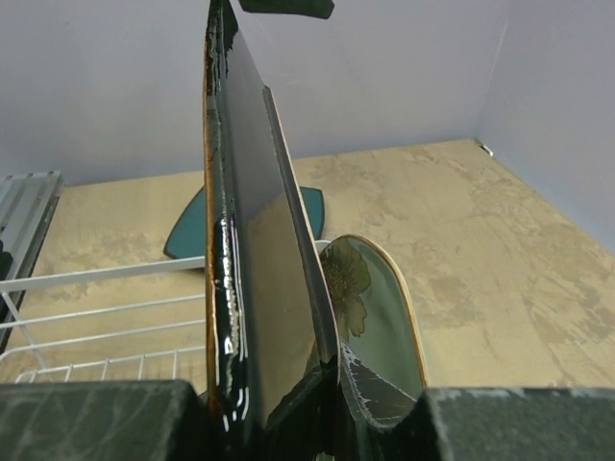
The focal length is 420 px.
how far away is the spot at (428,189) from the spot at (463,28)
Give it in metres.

0.276 meters

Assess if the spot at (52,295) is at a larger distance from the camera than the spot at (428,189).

No

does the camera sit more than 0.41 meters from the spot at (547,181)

Yes

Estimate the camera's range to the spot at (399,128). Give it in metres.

0.756 meters

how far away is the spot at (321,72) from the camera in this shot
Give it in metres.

0.662 meters

